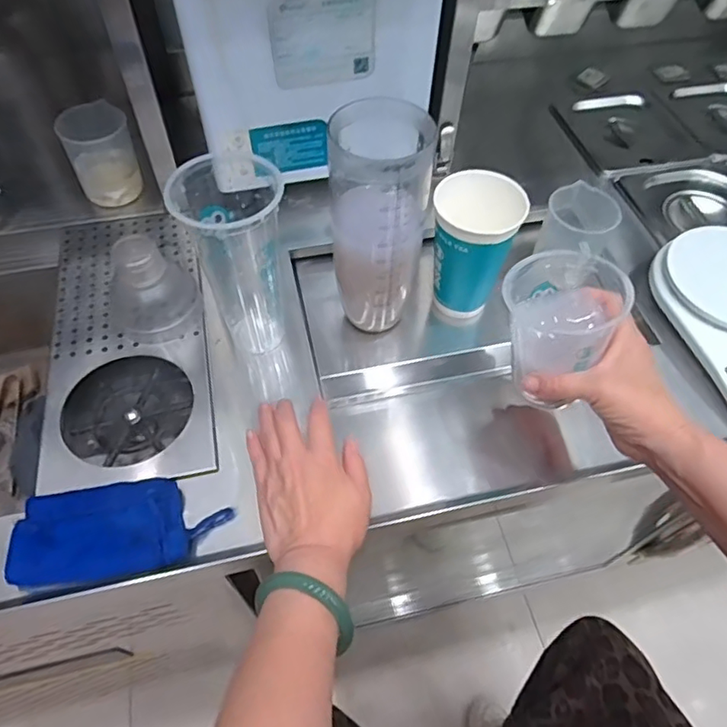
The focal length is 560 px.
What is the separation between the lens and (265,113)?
567 millimetres

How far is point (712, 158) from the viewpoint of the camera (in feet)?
2.334

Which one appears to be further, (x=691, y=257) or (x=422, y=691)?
(x=422, y=691)

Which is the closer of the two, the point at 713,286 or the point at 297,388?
the point at 713,286

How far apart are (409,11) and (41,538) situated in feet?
1.815

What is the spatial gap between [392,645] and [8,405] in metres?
0.771

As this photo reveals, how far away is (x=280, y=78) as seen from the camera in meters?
0.539

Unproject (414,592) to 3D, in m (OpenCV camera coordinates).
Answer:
(0.108, 0.486, 1.182)

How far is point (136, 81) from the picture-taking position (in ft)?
1.738

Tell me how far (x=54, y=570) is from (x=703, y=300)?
0.614 meters

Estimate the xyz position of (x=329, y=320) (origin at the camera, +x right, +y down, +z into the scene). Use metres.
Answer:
(-0.041, -0.052, 0.670)

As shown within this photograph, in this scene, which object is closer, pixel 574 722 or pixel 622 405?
pixel 622 405

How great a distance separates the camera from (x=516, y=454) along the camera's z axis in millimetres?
563

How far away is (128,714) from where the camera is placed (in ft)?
3.256

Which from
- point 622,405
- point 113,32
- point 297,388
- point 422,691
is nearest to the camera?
point 622,405

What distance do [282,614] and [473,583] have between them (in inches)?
36.54

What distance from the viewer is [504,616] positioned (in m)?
1.086

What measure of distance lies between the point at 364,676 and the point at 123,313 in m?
0.798

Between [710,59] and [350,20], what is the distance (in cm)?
64.1

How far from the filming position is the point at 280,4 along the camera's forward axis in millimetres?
490

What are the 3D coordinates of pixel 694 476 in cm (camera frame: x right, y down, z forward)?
(21.8, 7.4, 36.6)

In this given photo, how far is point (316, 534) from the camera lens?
0.410 meters

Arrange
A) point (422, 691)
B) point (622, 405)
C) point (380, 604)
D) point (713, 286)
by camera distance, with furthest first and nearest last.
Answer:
point (380, 604) > point (422, 691) > point (713, 286) > point (622, 405)
